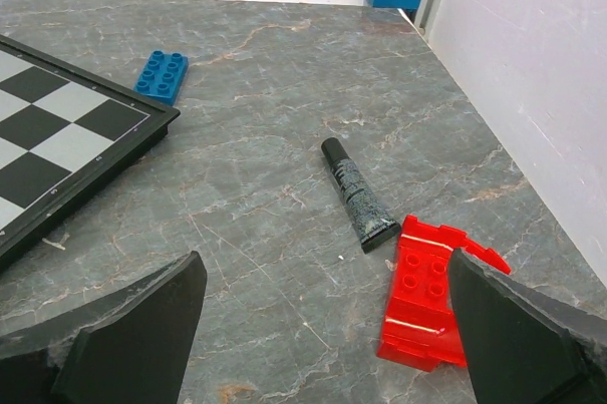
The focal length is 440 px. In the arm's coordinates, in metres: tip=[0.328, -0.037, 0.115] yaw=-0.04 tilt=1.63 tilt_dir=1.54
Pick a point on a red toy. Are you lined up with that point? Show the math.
Red toy: pixel (418, 336)
Spot straight below the gripper: (295, 380)
Error right in the image: about 0.066 m
Error up in the image: about 0.025 m
Image right, in the arm's axes = (cos(yaw), sin(yaw)) = (cos(-0.04), sin(-0.04)) = (0.999, -0.040)
Image up, in the arm's axes = (-sin(yaw), cos(yaw)) = (0.040, 0.999)
Move = error right * image right + error up * image up = 0.066 * (0.999, -0.040) + 0.025 * (0.040, 0.999) = (0.067, 0.022) m
Target = tip + move = (0.328, -0.037) + (0.067, 0.022) = (0.395, -0.015) m
Distance to move = sqrt(0.067^2 + 0.022^2) = 0.071 m
Lined up (within 0.02 m)? 0.071 >= 0.02, so no
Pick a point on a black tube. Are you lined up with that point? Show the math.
Black tube: pixel (374, 224)
Spot straight below the gripper: (295, 380)
Error right in the image: about 0.045 m
Error up in the image: about 0.101 m
Image right, in the arm's axes = (cos(yaw), sin(yaw)) = (cos(-0.04), sin(-0.04)) = (0.999, -0.040)
Image up, in the arm's axes = (-sin(yaw), cos(yaw)) = (0.040, 0.999)
Move = error right * image right + error up * image up = 0.045 * (0.999, -0.040) + 0.101 * (0.040, 0.999) = (0.049, 0.099) m
Target = tip + move = (0.328, -0.037) + (0.049, 0.099) = (0.377, 0.062) m
Distance to move = sqrt(0.049^2 + 0.099^2) = 0.110 m
Lined up (within 0.02 m)? 0.110 >= 0.02, so no
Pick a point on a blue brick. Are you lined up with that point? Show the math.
Blue brick: pixel (162, 75)
Spot straight below the gripper: (295, 380)
Error right in the image: about -0.127 m
Error up in the image: about 0.238 m
Image right, in the arm's axes = (cos(yaw), sin(yaw)) = (cos(-0.04), sin(-0.04)) = (0.999, -0.040)
Image up, in the arm's axes = (-sin(yaw), cos(yaw)) = (0.040, 0.999)
Move = error right * image right + error up * image up = -0.127 * (0.999, -0.040) + 0.238 * (0.040, 0.999) = (-0.117, 0.243) m
Target = tip + move = (0.328, -0.037) + (-0.117, 0.243) = (0.211, 0.206) m
Distance to move = sqrt((-0.117)^2 + 0.243^2) = 0.270 m
Lined up (within 0.02 m)? 0.270 >= 0.02, so no
